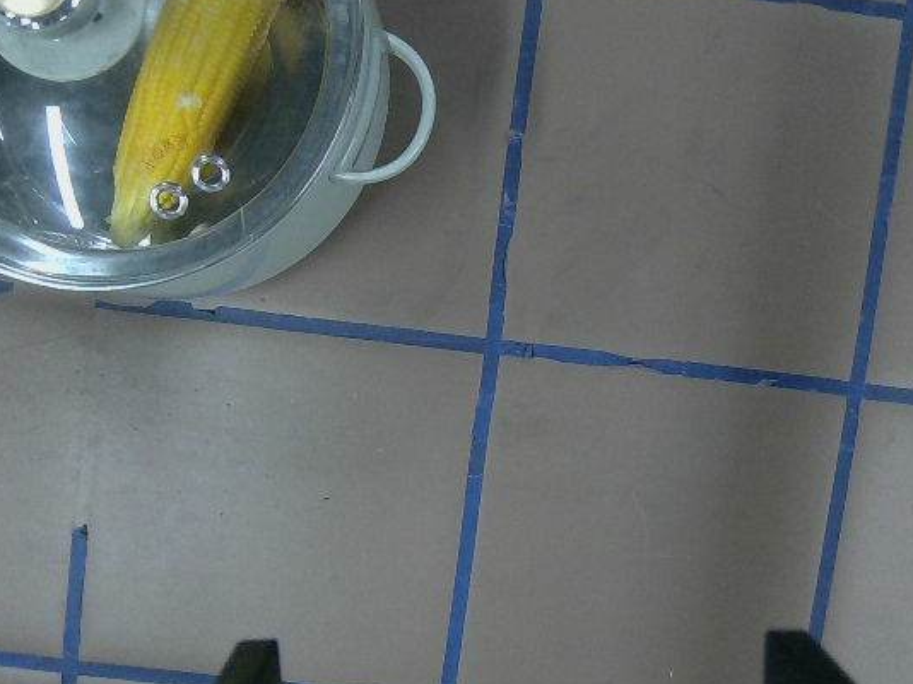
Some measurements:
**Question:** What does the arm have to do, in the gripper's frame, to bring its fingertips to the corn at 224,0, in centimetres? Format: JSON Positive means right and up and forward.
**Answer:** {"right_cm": -12.7, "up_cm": 20.9, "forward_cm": 25.1}

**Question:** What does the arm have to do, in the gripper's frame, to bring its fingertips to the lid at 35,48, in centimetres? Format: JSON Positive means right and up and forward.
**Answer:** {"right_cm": -17.8, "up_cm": 16.4, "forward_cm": 16.8}

